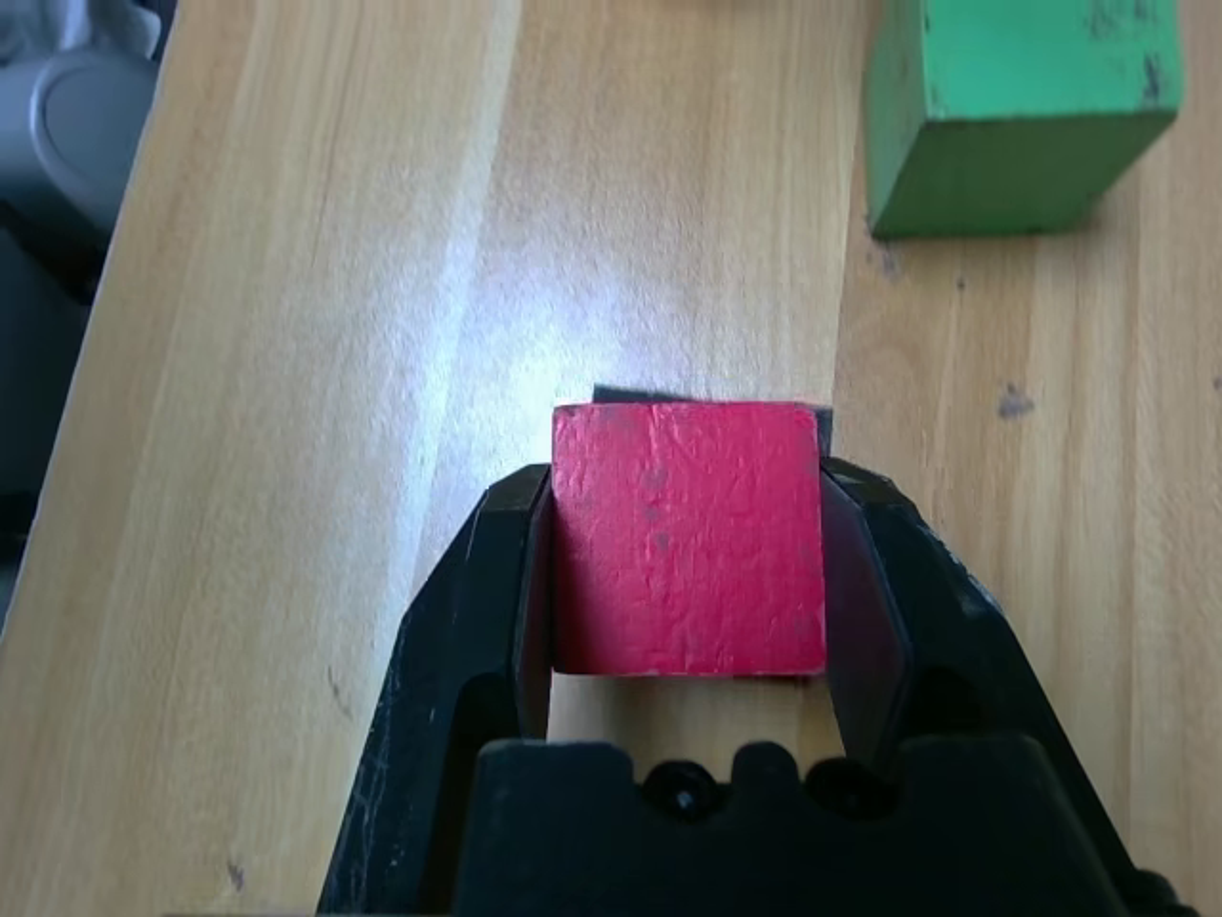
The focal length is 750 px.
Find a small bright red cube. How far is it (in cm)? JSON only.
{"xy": [686, 537], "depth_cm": 11.4}
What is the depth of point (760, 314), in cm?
15.7
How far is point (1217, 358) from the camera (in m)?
0.14
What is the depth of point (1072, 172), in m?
0.14
